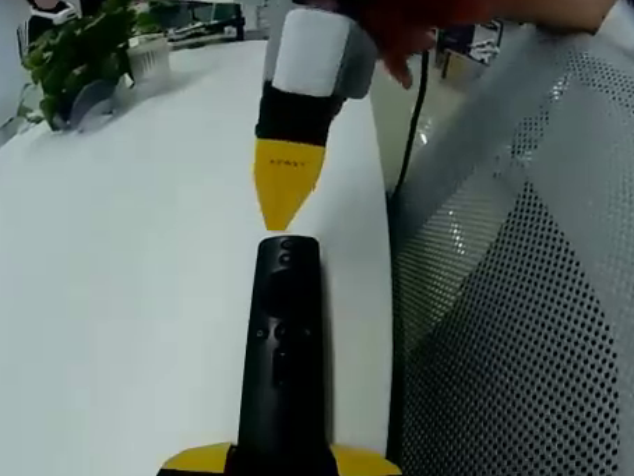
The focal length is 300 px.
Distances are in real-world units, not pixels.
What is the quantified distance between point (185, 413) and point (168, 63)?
25.67 inches

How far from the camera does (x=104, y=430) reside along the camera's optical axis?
0.316ft

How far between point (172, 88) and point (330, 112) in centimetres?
57.7

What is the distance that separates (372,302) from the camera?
167mm

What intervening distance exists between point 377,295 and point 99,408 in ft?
0.567

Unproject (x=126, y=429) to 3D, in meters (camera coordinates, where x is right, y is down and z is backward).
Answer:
(-0.094, 0.091, -0.100)

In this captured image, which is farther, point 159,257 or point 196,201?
point 196,201

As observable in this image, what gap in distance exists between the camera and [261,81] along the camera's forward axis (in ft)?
1.664

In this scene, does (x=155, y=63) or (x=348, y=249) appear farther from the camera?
(x=155, y=63)

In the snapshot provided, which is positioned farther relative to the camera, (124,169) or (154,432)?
(124,169)

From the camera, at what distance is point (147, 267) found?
0.175 meters

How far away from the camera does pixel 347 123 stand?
0.354 m

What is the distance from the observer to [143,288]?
0.533 ft

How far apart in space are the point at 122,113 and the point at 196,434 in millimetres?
547

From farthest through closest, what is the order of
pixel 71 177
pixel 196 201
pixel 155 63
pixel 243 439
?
1. pixel 155 63
2. pixel 71 177
3. pixel 196 201
4. pixel 243 439

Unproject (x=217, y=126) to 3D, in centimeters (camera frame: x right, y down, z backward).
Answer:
(-11.9, -14.5, -33.8)

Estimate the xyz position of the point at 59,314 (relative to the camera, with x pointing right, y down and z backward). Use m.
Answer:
(-0.177, 0.043, -0.141)

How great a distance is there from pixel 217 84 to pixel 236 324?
52.1cm

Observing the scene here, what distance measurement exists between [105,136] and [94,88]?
5.72 inches

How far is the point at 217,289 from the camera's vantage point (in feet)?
0.543

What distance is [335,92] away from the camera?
98mm

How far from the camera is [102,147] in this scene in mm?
321

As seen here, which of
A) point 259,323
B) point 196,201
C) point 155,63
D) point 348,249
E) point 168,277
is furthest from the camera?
point 155,63
